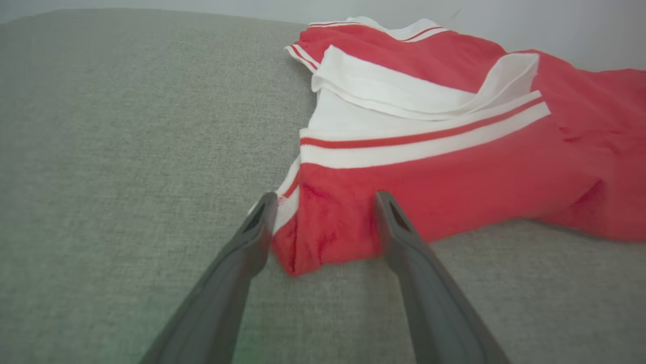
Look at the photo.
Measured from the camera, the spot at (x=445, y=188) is 12.4 cm away.
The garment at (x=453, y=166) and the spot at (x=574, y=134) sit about 11.1 cm from each other.
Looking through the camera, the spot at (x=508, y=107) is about 15.6 cm away.
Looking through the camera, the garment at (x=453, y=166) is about 12.9 cm away.
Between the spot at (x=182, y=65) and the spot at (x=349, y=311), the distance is 19.4 cm.
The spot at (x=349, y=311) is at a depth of 9.4 cm.
